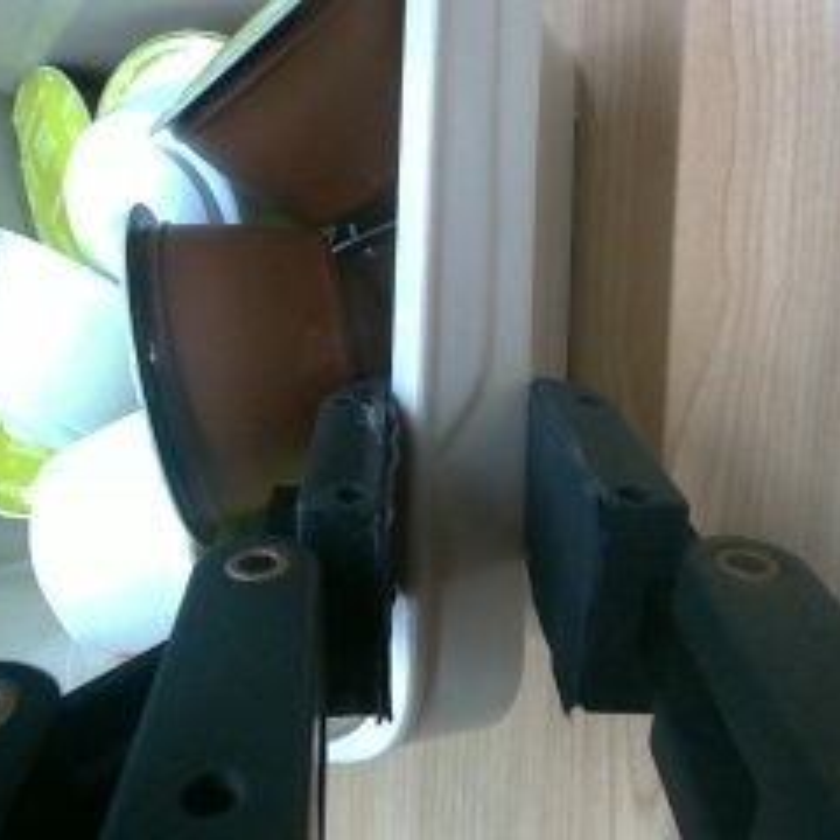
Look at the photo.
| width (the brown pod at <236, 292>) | 2.5 centimeters |
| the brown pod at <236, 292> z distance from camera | 9.0 centimeters |
